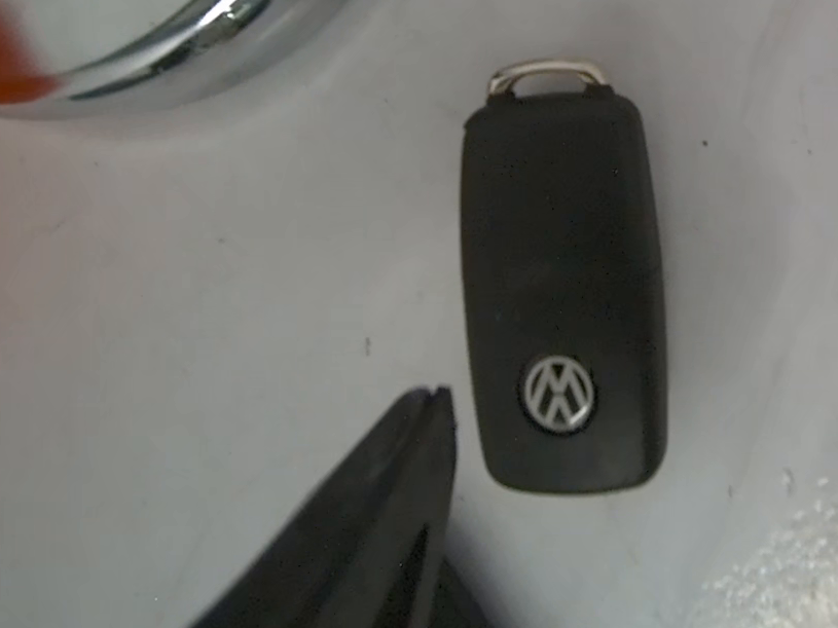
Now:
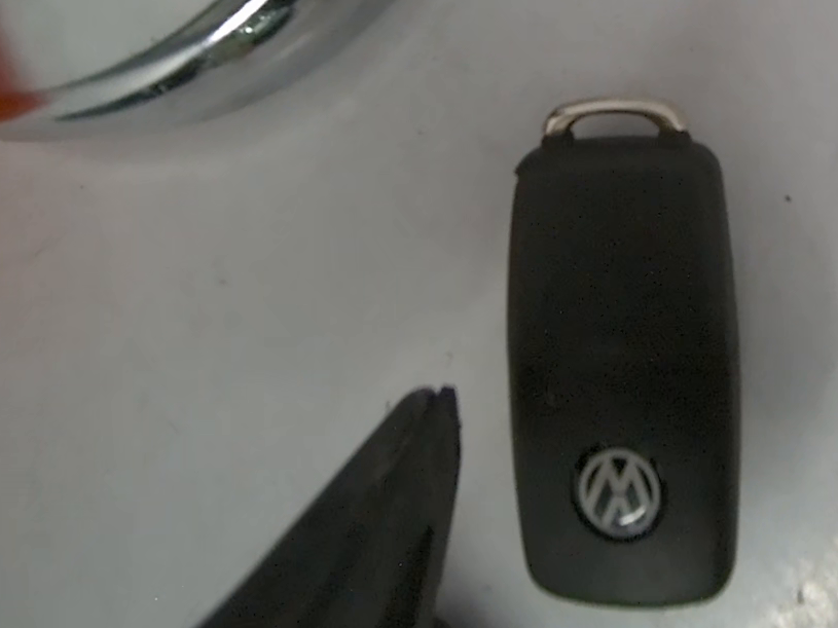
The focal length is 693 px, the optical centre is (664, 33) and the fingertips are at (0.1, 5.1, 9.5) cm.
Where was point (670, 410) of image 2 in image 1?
[599, 318]
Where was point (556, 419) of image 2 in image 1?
[503, 333]
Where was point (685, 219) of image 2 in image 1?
[609, 161]
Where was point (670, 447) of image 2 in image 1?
[601, 350]
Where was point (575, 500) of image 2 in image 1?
[522, 402]
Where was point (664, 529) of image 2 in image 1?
[599, 422]
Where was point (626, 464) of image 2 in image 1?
[564, 368]
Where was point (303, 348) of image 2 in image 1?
[291, 294]
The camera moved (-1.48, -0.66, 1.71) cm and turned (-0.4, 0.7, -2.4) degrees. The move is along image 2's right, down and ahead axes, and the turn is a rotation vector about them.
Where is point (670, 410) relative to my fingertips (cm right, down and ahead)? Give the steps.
Same point in image 1: (599, 318)
Lens distortion: small
Without the rotation = (599, 318) rotated by (0.4, -0.7, 2.4) degrees = (579, 310)
Shift in y = 310 - 410 = -100 px
Pixels from centre = 310 - 33 = 277 px
Depth = (focal length * move down - pixels from centre * move ahead) / shift = (693 * (-0.66) - 277 * 1.71) / (-100) = (-457.38 - 473.67) / (-100) = -931.05 / (-100) = 9.3 cm
Right of the camera ~ 0.1 cm
Down from the camera ~ 4.7 cm
Offset = (right, down, depth) - fingertips = (0.1, 4.7, 9.3) - (0.1, 5.1, 9.5) = (0.0, -0.4, -0.2) cm
Between the fingers? yes
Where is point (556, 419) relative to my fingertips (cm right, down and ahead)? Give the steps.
Same point in image 1: (503, 333)
Lens distortion: small
Without the rotation = (503, 333) rotated by (0.4, -0.7, 2.4) degrees = (482, 321)
Shift in y = 321 - 419 = -98 px
Pixels from centre = 321 - 33 = 288 px
Depth = (focal length * move down - pixels from centre * move ahead) / shift = (693 * (-0.66) - 288 * 1.71) / (-98) = (-457.38 - 492.48) / (-98) = -949.86 / (-98) = 9.7 cm
Right of the camera ~ -1.5 cm
Down from the camera ~ 5.0 cm
Offset = (right, down, depth) - fingertips = (-1.5, 5.0, 9.7) - (0.1, 5.1, 9.5) = (-1.6, -0.1, 0.2) cm
Between the fingers? yes
